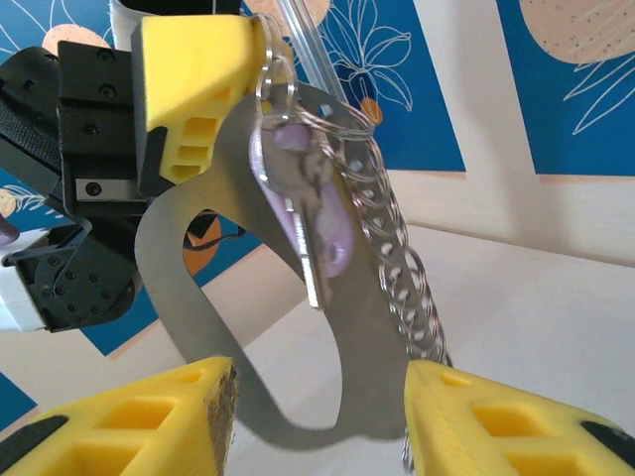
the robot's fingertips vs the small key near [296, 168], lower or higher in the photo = lower
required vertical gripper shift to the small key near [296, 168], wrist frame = up: 4 cm
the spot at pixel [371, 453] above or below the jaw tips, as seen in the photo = below
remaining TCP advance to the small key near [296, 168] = 3 cm
